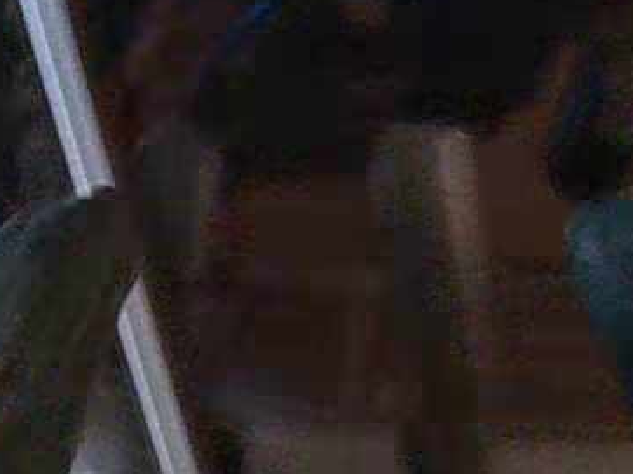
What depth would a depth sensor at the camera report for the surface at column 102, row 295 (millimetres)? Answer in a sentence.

The distance from the camera to the surface at column 102, row 295 is 88 mm.

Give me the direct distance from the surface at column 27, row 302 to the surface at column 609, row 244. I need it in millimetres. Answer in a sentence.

distance from the surface at column 27, row 302 to the surface at column 609, row 244 is roughly 70 mm

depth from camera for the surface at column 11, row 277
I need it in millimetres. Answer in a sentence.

The picture puts the surface at column 11, row 277 at a depth of 71 mm.

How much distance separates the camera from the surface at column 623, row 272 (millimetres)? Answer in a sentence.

The distance from the camera to the surface at column 623, row 272 is 88 mm.

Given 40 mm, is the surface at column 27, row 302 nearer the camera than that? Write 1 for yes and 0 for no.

0

